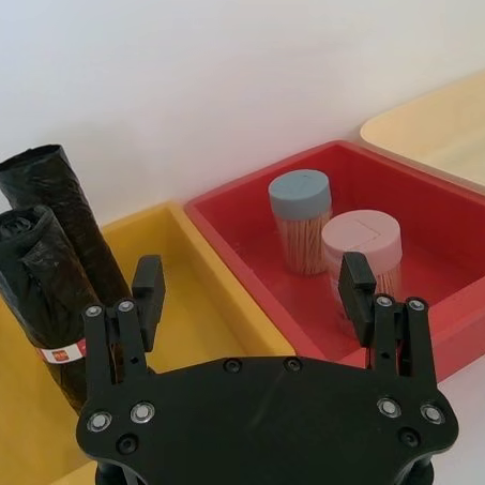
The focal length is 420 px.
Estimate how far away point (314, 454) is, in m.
0.096
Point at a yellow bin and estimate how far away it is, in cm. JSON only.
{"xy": [17, 437], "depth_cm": 26.1}
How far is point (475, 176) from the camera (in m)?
0.500
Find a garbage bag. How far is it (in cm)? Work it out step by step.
Location: (21, 246)
Edges: (21, 323), (87, 280)
Span in the image = √((87 - 21)² + (323 - 280)²) = 79 px
Actual span ≈ 3.9 cm
Depth = focal length · actual span / span in the image = 420 · 3.9 / 79 = 20.7 cm
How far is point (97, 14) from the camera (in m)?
0.326
